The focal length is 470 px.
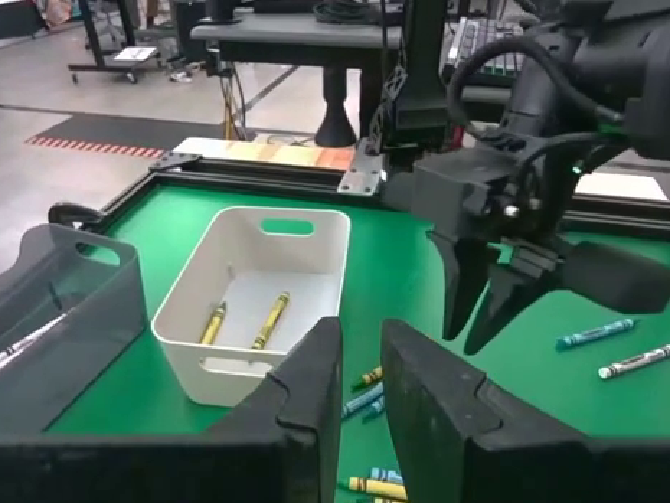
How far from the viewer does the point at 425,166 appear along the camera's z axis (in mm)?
266

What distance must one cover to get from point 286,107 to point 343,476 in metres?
3.267

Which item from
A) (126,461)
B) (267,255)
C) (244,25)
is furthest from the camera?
(244,25)

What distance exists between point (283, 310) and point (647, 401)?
1.068 feet

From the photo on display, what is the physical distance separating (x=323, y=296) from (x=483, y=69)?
570mm

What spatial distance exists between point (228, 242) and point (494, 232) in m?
0.297

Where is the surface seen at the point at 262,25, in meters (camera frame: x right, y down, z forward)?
(-0.147, -0.458, 0.941)

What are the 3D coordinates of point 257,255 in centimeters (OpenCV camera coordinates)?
(-8.6, 0.5, 51.2)

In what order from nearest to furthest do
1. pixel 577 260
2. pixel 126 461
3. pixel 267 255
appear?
1. pixel 126 461
2. pixel 577 260
3. pixel 267 255

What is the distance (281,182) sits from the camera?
2.197 ft

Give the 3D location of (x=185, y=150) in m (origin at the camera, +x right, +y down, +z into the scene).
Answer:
(-0.253, -0.170, 0.780)

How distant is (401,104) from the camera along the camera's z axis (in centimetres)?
53.5

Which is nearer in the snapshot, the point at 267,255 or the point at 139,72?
the point at 267,255

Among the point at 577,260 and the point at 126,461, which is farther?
the point at 577,260

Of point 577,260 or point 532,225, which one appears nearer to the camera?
point 577,260

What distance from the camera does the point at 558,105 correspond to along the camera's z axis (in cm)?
27.0

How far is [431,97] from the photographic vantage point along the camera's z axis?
53.8 cm

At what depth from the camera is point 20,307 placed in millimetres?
458

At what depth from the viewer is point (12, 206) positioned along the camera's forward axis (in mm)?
2319

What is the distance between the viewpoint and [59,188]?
2.476m

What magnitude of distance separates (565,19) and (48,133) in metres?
3.564

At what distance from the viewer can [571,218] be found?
58.5 centimetres

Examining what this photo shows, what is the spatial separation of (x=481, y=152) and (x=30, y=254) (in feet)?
1.420
